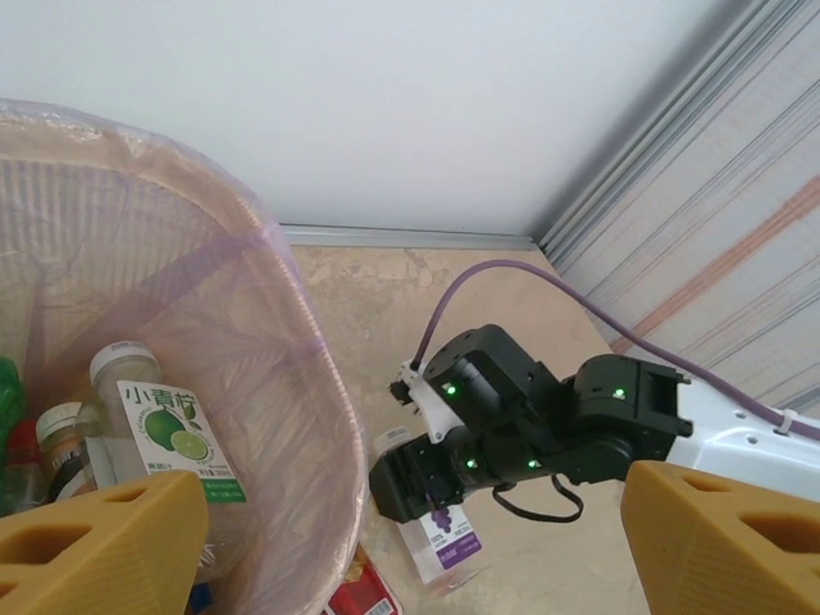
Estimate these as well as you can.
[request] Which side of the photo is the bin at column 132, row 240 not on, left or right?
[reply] right
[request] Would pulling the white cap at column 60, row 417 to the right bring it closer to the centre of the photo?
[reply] yes
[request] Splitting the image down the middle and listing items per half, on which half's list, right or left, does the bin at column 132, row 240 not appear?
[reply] right
